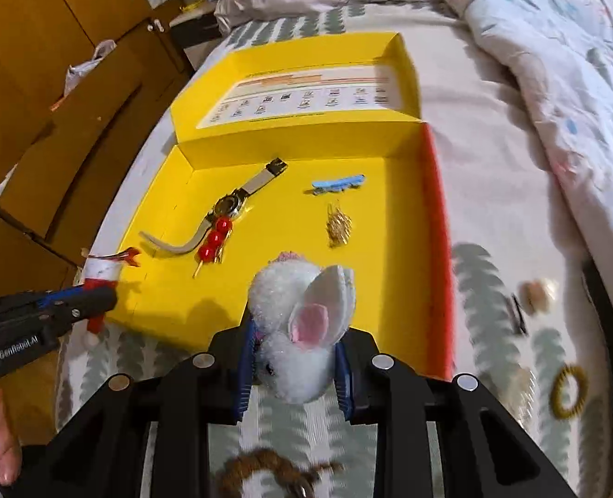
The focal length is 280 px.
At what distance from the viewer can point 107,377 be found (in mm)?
259

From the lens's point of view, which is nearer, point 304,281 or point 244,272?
point 304,281

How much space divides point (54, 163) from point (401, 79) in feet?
3.185

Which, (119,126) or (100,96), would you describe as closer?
(100,96)

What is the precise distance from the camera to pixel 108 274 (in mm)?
168

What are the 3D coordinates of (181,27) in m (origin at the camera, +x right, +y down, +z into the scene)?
(-0.654, -1.181, 1.073)

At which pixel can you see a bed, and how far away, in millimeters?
(472, 79), 345 millimeters

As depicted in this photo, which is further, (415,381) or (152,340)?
(152,340)

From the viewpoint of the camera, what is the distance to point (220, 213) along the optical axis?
311 mm

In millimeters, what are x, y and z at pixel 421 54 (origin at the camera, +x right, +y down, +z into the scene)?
(220, -356, 409)

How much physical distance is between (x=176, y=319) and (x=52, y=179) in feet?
2.612

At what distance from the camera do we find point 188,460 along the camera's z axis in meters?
0.043

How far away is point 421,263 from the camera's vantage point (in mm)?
243

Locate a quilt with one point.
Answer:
(551, 33)

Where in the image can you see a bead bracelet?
(269, 495)

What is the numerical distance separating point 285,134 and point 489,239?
0.254m

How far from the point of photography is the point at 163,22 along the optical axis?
1061 mm

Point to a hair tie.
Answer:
(569, 391)

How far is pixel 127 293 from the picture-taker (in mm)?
282

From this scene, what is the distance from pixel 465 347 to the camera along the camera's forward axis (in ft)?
0.661

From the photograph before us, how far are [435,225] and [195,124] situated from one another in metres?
0.345

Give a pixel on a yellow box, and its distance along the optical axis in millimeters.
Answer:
(159, 301), 288 millimeters
